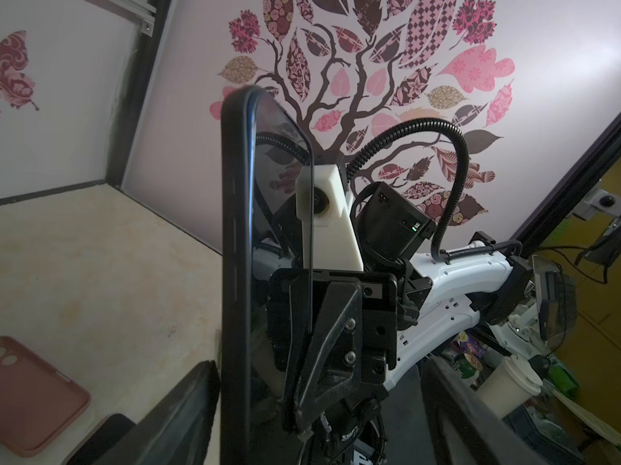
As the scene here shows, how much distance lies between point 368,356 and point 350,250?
6.7 cm

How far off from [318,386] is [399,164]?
0.607 m

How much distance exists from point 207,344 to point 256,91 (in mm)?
530

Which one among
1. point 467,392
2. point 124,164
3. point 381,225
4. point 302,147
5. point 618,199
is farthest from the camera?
point 124,164

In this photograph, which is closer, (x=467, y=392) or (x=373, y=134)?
(x=467, y=392)

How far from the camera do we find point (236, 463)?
0.280 feet

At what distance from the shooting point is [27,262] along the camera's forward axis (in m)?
0.484

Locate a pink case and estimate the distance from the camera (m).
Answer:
[9,394], 0.347 m

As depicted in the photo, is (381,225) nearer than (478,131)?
Yes

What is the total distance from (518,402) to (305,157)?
2.727 ft

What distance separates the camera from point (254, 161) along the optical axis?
86 millimetres

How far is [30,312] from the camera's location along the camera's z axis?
42.8cm

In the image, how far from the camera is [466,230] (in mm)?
684

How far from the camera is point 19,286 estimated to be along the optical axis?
44.7 centimetres

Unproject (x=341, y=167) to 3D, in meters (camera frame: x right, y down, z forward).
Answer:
(0.020, -0.039, 0.172)

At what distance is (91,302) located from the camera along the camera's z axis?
48.3 centimetres

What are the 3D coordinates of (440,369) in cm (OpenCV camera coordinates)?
(4.0, 4.0, 8.6)

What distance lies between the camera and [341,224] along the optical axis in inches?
7.03
